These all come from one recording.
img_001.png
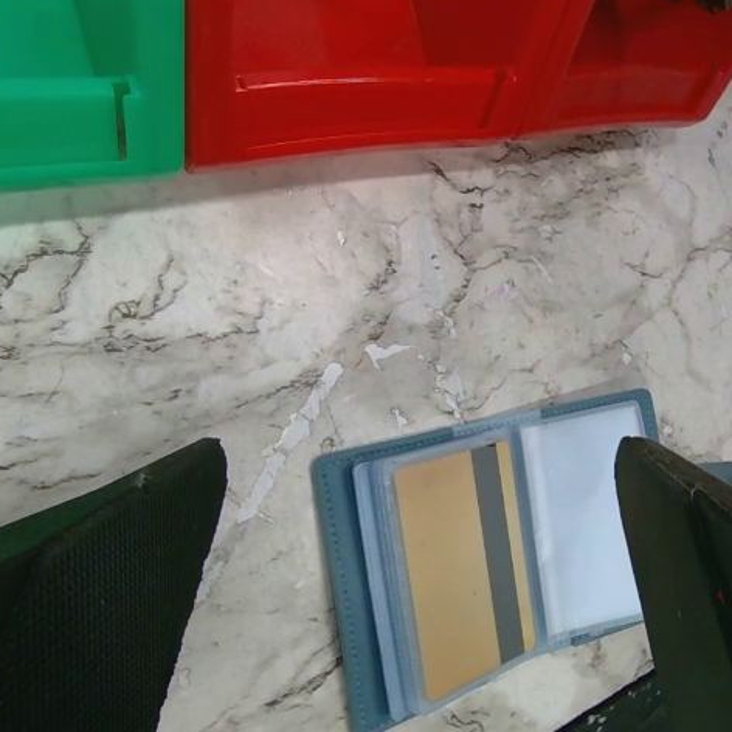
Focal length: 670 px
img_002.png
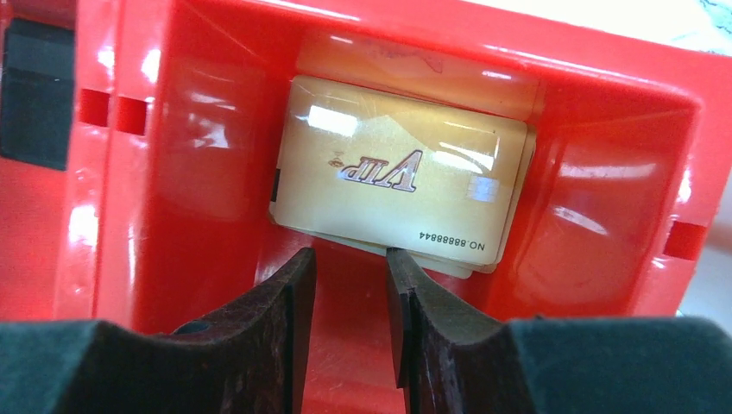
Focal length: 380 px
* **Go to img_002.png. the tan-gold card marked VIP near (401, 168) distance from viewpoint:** 5.5in
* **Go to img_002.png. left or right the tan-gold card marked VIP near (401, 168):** Right
